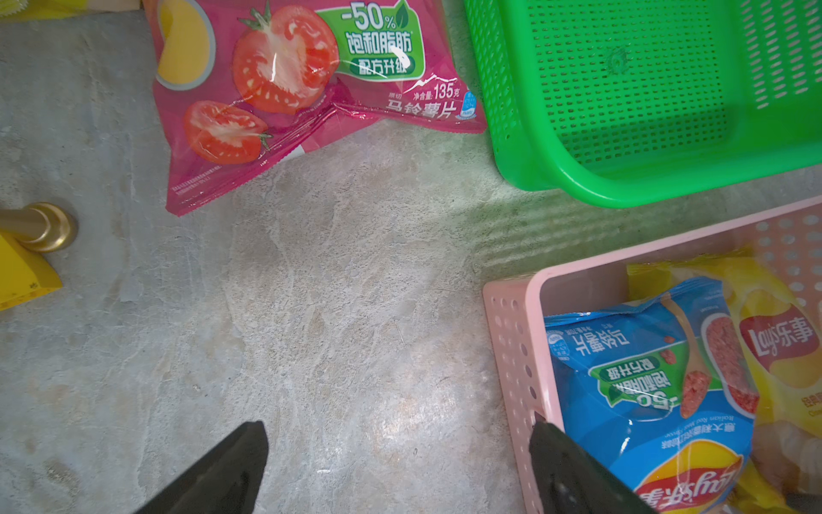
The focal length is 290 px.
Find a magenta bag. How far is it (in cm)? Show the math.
Pixel: (278, 76)
Endpoints: (157, 108), (457, 75)
Span in pixels = √((457 - 157)² + (108 - 75)²) = 302 px
Actual span ≈ 16.3 cm
Distance = focal length · actual span / span in pixels = 290 · 16.3 / 302 = 15.7 cm
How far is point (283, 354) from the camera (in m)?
0.22
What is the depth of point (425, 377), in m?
0.24
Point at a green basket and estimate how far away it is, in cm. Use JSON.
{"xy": [649, 100], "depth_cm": 29.9}
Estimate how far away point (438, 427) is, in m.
0.24
